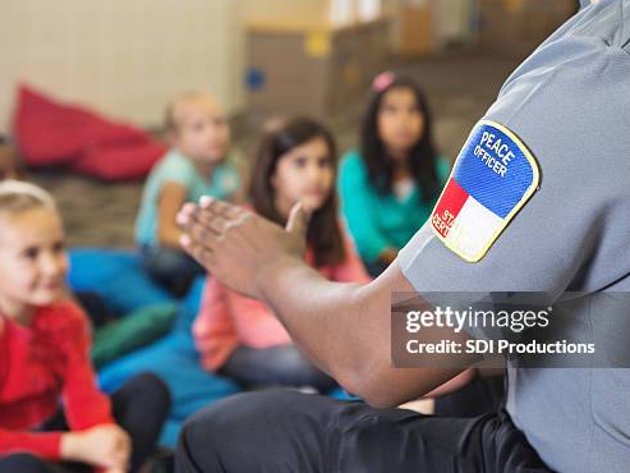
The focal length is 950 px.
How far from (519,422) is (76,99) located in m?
3.76

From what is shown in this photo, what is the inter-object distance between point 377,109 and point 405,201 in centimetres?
29

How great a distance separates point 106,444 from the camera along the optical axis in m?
1.45

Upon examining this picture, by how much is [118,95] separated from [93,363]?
9.12 ft

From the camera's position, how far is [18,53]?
13.4 feet

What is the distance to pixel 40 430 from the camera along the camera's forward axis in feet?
5.07

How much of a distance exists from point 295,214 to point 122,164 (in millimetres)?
2975

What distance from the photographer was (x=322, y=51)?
205 inches

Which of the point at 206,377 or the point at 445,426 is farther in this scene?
the point at 206,377

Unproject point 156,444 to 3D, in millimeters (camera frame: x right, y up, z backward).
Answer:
(-276, -362, -1654)

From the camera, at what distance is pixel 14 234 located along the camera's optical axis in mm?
1531

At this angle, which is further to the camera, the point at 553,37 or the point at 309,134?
the point at 309,134

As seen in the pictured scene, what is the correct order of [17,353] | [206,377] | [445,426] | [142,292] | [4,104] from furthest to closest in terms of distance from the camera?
[4,104], [142,292], [206,377], [17,353], [445,426]

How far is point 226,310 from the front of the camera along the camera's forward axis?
2.04 meters

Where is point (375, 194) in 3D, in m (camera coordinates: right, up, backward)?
(0.16, 0.11, -2.59)

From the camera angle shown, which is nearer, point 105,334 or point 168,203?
point 105,334

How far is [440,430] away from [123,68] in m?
3.87

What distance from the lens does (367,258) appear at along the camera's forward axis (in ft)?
8.26

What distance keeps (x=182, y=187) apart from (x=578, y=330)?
194cm

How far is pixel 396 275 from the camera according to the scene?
861mm

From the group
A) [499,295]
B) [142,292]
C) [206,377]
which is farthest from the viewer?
[142,292]

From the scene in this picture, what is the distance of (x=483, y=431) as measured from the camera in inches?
39.0

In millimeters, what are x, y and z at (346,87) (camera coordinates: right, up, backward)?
(194, 904, -5767)
